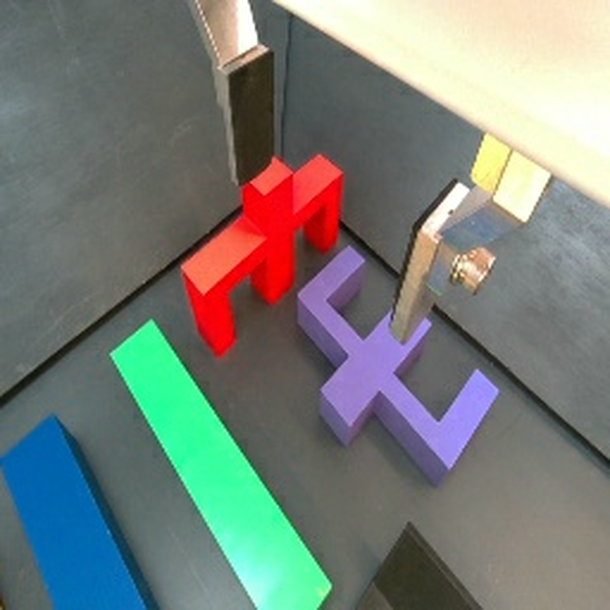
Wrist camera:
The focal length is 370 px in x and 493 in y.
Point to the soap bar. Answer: I can't see the soap bar here.
Do you have the green bar in sight? (yes/no) Answer: yes
